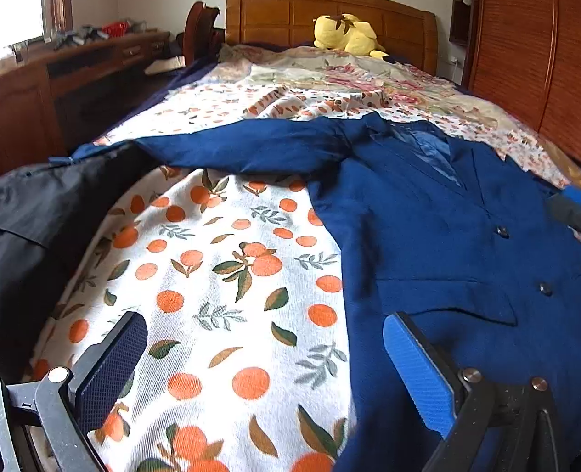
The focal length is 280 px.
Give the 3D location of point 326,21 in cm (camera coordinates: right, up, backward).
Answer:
(23.8, 121.4, -126.3)

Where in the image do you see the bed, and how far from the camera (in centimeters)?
[226, 258], 21.8 centimeters

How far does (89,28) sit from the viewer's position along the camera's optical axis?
91.4 cm

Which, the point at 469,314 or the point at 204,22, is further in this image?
the point at 204,22

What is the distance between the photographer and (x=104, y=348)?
0.074 metres

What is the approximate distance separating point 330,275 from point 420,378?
5.45 inches

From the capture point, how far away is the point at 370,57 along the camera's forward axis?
1342mm

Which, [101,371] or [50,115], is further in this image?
[50,115]

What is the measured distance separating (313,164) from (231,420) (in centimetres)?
25.6

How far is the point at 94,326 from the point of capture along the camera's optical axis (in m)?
0.153

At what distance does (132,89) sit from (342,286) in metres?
1.373

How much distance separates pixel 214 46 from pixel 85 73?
0.673 meters

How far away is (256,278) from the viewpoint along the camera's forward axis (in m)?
0.203

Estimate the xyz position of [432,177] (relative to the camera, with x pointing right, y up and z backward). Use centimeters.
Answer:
(20.0, 8.1, -35.4)

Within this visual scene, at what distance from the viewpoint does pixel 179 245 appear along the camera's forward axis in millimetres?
226

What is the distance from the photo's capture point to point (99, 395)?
62 millimetres

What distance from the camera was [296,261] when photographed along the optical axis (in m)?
0.223

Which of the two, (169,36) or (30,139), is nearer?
(30,139)
